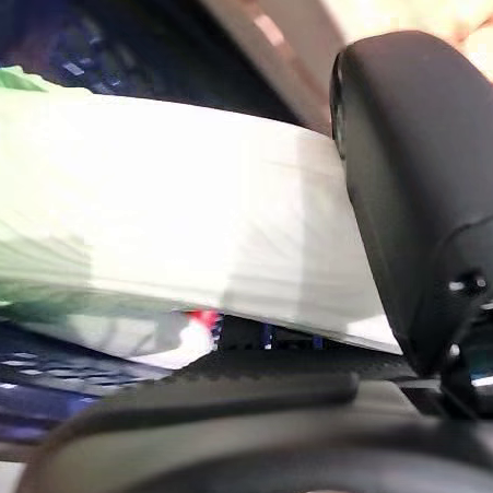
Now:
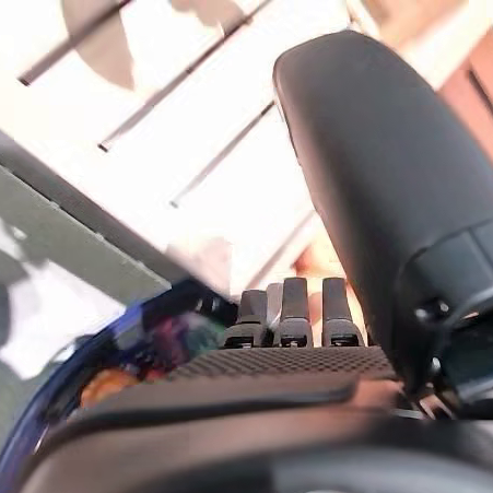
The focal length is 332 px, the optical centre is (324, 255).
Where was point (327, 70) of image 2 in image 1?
moved
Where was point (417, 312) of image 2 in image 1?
on the gripper
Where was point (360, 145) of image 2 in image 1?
moved
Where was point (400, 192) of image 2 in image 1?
moved
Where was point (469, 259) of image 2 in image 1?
moved
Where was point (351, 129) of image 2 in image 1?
moved
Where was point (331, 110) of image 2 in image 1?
moved
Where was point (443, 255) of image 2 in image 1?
moved
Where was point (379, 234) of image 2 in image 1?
on the gripper
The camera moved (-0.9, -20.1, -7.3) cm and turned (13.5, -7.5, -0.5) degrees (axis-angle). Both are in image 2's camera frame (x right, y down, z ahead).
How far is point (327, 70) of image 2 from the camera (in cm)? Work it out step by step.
In image 1: it moved, so can't triangulate
Estimated depth: about 7.9 cm
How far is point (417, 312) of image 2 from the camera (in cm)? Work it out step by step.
In image 1: it moves with the camera, so can't triangulate
Estimated depth: about 5.4 cm
